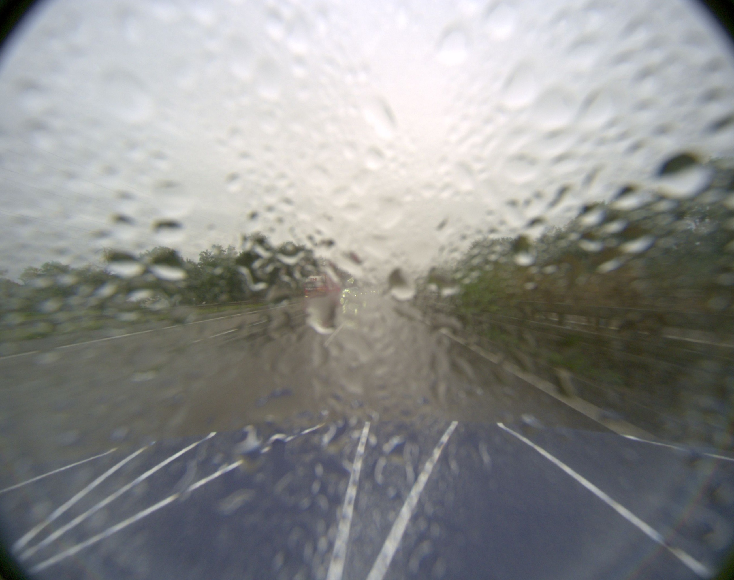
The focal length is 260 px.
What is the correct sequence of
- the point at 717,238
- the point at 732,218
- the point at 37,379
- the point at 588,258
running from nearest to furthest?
the point at 37,379, the point at 732,218, the point at 717,238, the point at 588,258

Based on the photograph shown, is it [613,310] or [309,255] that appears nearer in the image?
[613,310]

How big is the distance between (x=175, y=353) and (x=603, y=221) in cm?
4560

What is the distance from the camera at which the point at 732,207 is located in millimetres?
20304

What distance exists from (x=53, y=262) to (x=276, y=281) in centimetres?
5750

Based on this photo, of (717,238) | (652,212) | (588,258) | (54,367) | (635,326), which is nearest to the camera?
(635,326)

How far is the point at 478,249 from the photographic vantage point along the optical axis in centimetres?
7879

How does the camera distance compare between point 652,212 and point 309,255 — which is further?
point 309,255

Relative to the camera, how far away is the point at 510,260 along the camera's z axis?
5739 centimetres

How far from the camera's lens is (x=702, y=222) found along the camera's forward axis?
2209 cm

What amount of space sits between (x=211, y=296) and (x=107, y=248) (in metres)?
15.4

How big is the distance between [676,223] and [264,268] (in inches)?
2318

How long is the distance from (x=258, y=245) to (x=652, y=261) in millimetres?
59884

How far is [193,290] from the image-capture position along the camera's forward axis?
1589 inches

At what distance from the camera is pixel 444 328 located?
33.9 feet

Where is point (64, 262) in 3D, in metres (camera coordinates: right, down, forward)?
(-78.06, -7.78, 66.23)

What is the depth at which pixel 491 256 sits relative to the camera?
68202 millimetres

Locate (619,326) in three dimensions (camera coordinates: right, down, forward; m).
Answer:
(3.76, 0.50, 3.86)

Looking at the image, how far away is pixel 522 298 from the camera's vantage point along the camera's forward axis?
6716 millimetres

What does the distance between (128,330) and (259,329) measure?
6.83 meters

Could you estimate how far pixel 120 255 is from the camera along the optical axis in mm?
32791

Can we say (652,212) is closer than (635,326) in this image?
No

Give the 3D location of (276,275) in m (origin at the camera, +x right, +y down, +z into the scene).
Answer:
(-23.52, -4.38, 65.98)
